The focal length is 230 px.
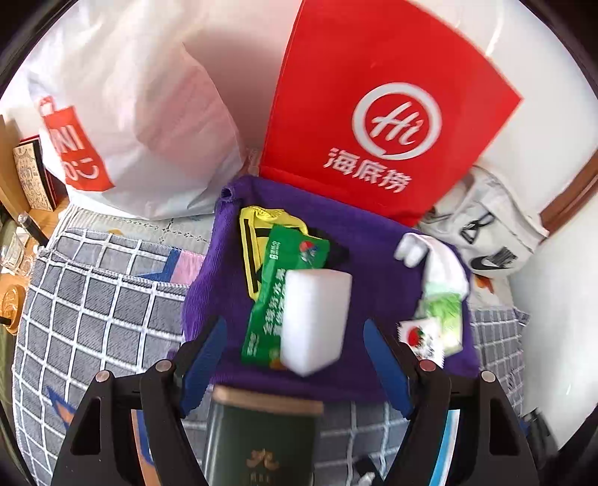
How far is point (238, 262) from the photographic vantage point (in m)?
0.21

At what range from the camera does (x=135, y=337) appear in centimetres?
16.9

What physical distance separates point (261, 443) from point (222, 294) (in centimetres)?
12.4

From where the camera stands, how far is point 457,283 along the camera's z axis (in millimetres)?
249

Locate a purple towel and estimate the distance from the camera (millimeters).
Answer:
(374, 243), 288 millimeters

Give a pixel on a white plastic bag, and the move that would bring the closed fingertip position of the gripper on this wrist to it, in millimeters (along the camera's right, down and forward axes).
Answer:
(131, 112), offset (-98, -123, -41)

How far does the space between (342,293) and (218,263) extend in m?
0.11

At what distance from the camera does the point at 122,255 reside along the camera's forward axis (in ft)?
0.64

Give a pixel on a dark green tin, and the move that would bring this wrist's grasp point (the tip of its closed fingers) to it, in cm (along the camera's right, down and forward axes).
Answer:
(262, 441), offset (-2.2, 8.4, -1.5)

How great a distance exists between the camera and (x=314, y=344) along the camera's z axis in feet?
0.55

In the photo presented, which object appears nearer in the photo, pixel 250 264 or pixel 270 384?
pixel 270 384

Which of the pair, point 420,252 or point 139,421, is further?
point 420,252

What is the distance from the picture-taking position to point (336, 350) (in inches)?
7.19

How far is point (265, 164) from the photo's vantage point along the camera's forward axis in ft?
0.79

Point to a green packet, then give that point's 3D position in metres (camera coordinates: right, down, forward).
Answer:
[277, 295], at (-0.015, 0.030, 0.190)

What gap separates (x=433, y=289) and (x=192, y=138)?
0.30 meters

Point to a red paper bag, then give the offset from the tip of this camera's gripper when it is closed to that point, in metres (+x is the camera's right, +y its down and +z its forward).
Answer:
(374, 112), offset (0.070, -0.165, 0.034)

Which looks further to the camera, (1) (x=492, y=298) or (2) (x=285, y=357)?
(1) (x=492, y=298)

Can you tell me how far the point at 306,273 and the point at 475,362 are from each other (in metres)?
0.27

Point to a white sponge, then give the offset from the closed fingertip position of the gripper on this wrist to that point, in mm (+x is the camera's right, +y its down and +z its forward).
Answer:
(314, 318), offset (14, 8, 34)

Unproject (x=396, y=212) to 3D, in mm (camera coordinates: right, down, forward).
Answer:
(130, -61, 272)

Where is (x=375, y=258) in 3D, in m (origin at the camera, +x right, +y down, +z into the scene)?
(0.103, -0.001, 0.284)

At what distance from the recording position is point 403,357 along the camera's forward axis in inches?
3.00
